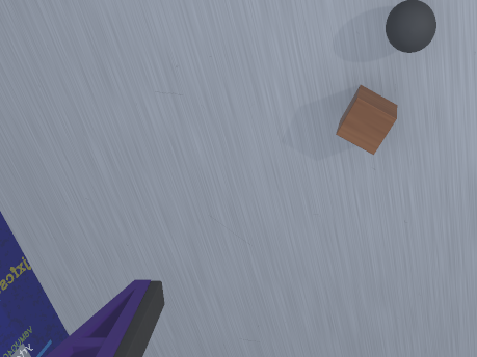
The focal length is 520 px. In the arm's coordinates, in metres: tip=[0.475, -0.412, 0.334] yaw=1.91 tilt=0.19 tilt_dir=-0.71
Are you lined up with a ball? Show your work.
Ball: at (411, 26)
Spot straight below the gripper: (388, 32)
Error right in the picture ≈ 0.013 m
Error up in the picture ≈ 0.010 m
Picture right, in the arm's axes = (cos(yaw), sin(yaw)) = (cos(1.91), sin(1.91)) = (-0.333, 0.943)
Picture up, in the arm's axes = (-sin(yaw), cos(yaw)) = (-0.943, -0.333)
Move = error right × picture right + error up × picture up = 0.013 × (-0.333, 0.943) + 0.010 × (-0.943, -0.333) = (-0.014, 0.009) m
Target = tip + move = (0.475, -0.412) + (-0.014, 0.009) = (0.461, -0.403) m
Distance to move = √((-0.014)² + 0.009²) = 0.017 m
Lined up (within 0.02 m)? 0.017 < 0.02, so yes
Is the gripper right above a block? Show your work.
Block: at (367, 119)
Spot straight below the gripper: (388, 32)
Error right in the picture ≈ -0.007 m
Error up in the picture ≈ -0.048 m
Picture right, in the arm's axes = (cos(yaw), sin(yaw)) = (cos(1.91), sin(1.91)) = (-0.333, 0.943)
Picture up, in the arm's axes = (-sin(yaw), cos(yaw)) = (-0.943, -0.333)
Move = error right × picture right + error up × picture up = -0.007 × (-0.333, 0.943) + (-0.048) × (-0.943, -0.333) = (0.048, 0.009) m
Target = tip + move = (0.475, -0.412) + (0.048, 0.009) = (0.523, -0.403) m
Distance to move = √(0.048² + 0.009²) = 0.049 m
Lined up (within 0.02 m)? 0.049 ≥ 0.02, so no
